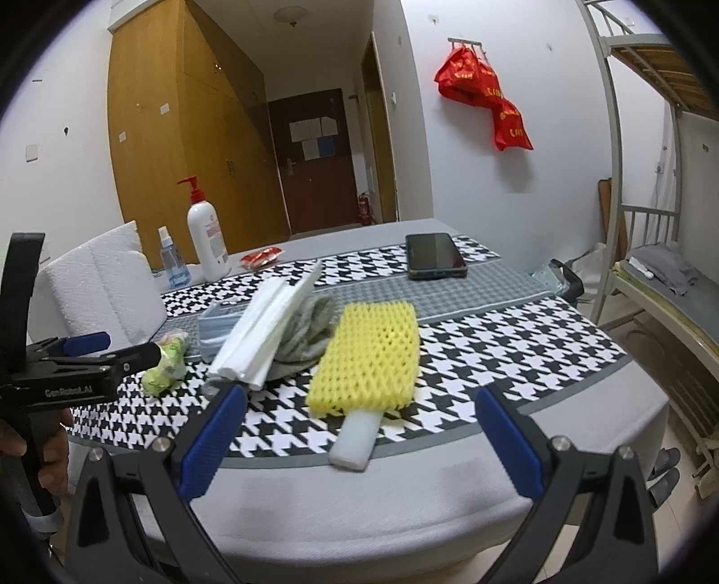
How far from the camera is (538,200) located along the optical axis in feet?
4.261

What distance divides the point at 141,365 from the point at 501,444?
0.210m

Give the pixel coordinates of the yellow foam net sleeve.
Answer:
(370, 359)

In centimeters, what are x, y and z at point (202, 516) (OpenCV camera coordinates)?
(-9.4, 12.6, 10.7)

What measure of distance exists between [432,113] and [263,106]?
2.852m

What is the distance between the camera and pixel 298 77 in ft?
9.073

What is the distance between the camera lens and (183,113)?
1026mm

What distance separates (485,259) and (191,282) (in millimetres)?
532

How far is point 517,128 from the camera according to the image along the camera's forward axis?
101.2 cm

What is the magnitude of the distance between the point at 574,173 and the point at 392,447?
1966 mm

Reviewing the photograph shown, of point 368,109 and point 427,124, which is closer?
point 427,124

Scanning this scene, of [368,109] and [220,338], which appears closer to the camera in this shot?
[220,338]

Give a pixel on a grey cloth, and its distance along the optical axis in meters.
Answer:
[305,332], 0.216 meters

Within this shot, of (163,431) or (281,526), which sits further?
(163,431)

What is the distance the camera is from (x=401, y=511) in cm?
11.1

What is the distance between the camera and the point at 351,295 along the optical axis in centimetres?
32.4

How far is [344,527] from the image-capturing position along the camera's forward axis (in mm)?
106

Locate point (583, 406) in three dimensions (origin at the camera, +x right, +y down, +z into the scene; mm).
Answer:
(154, 70, 134)

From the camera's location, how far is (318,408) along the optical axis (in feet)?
0.571
